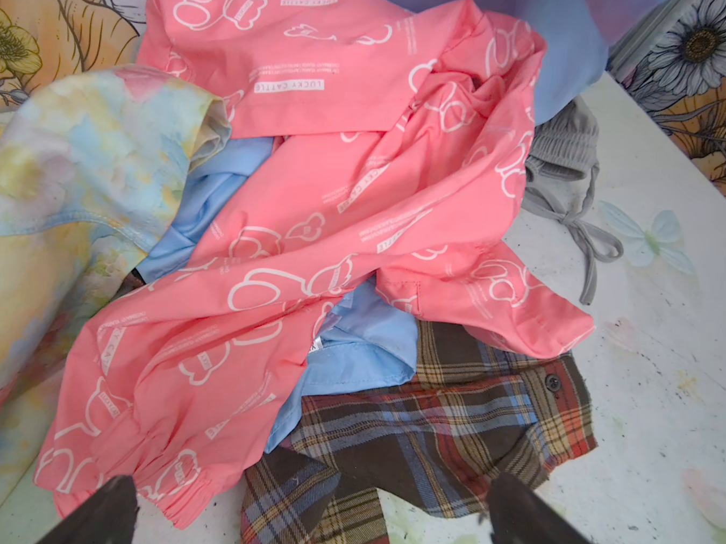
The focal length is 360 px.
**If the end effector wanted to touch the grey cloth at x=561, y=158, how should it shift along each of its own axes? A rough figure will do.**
right by 27 centimeters, up by 3 centimeters, forward by 35 centimeters

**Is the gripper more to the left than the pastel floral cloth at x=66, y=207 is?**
no

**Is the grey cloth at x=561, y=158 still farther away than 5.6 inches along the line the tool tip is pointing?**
yes

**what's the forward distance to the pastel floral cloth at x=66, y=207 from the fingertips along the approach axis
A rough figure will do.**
12 centimeters

